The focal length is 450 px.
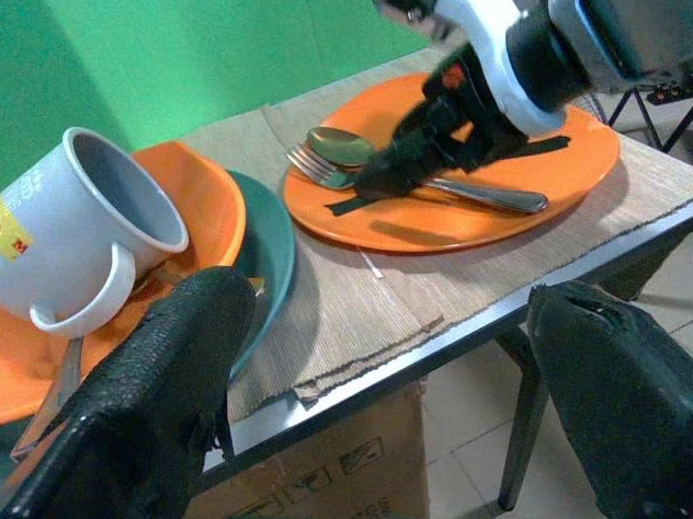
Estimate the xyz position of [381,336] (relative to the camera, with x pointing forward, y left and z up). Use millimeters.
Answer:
(237, -18, -41)

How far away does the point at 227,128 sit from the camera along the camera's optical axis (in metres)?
0.442

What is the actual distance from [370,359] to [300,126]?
0.268 metres

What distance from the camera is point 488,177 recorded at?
30.6 centimetres

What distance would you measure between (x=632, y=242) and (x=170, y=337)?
26.8 centimetres

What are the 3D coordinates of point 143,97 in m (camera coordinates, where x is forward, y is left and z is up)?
(0.417, 0.190, 0.150)

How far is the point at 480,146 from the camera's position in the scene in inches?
8.33

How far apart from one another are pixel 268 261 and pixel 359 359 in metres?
0.077

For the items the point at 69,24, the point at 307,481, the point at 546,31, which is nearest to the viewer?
the point at 546,31

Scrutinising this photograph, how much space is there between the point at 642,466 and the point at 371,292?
0.196 m

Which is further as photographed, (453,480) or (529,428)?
(453,480)

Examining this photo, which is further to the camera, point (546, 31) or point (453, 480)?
point (453, 480)

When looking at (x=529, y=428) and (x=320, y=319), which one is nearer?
(x=320, y=319)

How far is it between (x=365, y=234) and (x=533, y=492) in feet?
2.331

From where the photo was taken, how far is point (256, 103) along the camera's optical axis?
461 millimetres

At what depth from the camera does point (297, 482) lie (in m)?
0.426

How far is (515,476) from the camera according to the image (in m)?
0.668

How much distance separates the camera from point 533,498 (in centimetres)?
75.8

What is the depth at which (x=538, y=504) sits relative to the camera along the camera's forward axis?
75.1 cm

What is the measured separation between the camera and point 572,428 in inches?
3.23

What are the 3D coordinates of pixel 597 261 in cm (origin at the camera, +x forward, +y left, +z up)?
(25.0, -14.1, -0.1)

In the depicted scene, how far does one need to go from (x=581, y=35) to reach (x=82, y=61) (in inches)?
15.36

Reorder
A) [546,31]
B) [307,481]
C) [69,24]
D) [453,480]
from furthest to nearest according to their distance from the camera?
[453,480] > [307,481] > [69,24] > [546,31]
